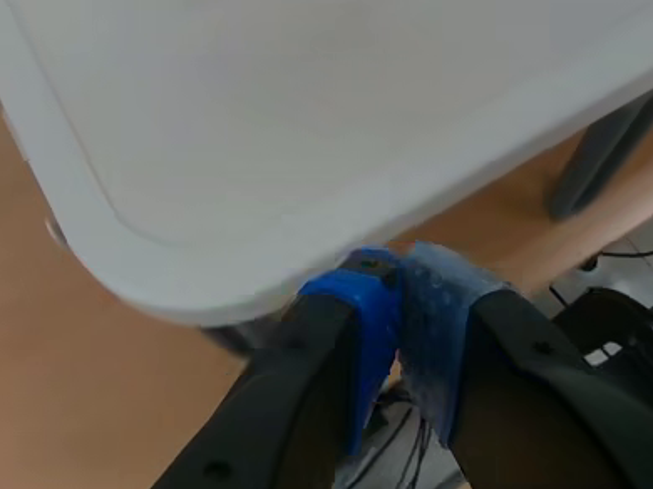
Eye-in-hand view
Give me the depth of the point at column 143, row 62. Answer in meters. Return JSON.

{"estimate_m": 0.271}

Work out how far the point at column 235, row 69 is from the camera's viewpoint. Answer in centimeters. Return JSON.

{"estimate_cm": 27.0}

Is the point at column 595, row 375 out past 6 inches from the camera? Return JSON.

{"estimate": false}

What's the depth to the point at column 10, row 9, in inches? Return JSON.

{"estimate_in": 10.9}

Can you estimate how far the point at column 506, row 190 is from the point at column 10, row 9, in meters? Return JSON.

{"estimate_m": 0.340}

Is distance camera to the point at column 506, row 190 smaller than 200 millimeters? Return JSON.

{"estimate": false}

